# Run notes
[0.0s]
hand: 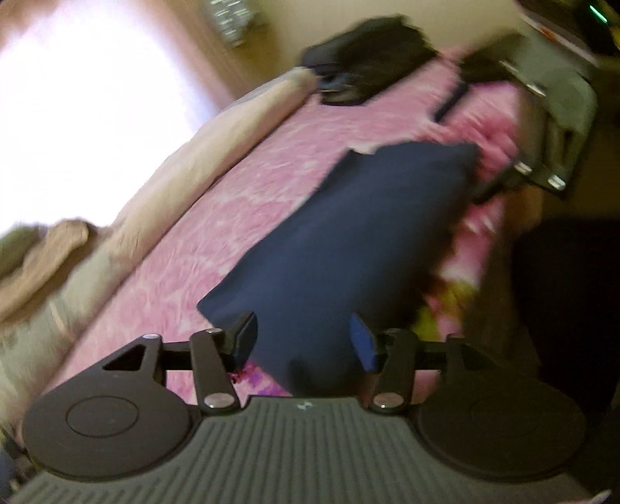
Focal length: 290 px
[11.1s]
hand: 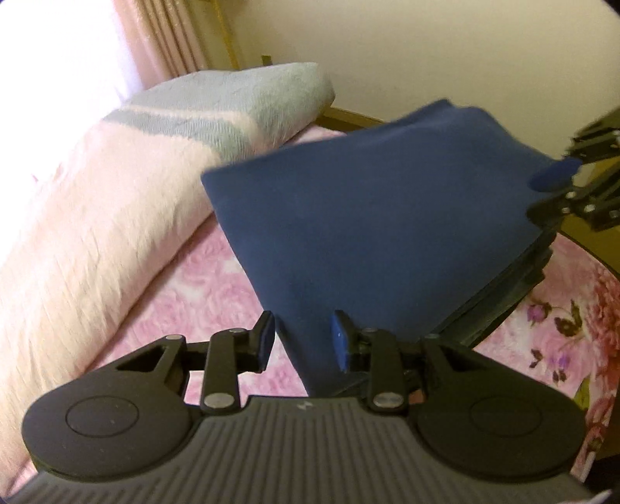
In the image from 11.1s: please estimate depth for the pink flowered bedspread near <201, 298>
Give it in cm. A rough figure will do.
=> 42 cm
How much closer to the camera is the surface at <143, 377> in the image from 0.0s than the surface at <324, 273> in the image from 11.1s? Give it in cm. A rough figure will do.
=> 10 cm
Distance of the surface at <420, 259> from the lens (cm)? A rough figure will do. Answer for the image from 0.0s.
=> 22 cm
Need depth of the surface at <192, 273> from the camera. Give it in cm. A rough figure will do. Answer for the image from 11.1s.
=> 45 cm
